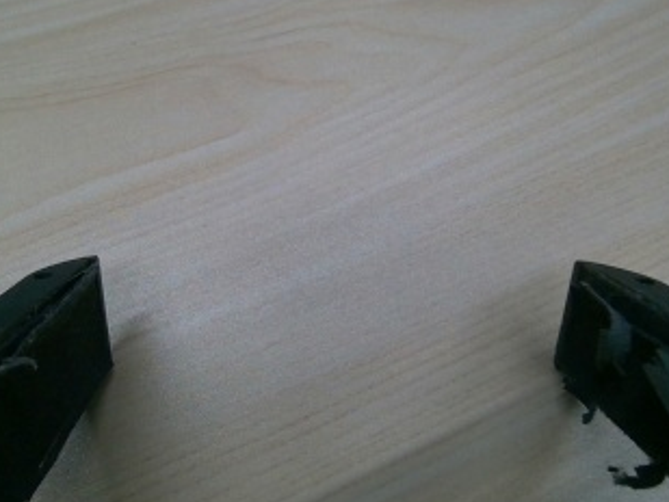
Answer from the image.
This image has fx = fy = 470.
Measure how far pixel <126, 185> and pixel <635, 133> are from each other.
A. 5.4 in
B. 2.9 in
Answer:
A.
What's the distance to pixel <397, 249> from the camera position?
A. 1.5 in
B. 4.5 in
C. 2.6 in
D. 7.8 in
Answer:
B.
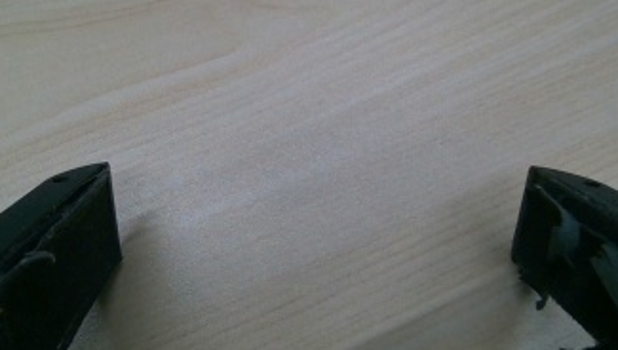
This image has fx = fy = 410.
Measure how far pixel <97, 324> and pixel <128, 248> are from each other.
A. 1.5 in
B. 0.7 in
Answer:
B.
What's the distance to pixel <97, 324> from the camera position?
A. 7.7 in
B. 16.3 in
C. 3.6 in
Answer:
C.
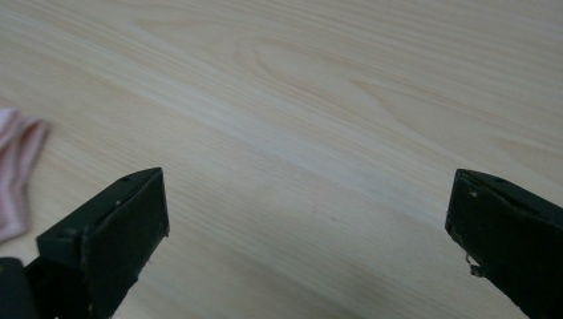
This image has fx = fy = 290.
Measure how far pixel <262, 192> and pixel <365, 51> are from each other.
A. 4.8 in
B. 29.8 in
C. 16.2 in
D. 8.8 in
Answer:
A.
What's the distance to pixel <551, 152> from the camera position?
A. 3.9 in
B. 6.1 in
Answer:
B.
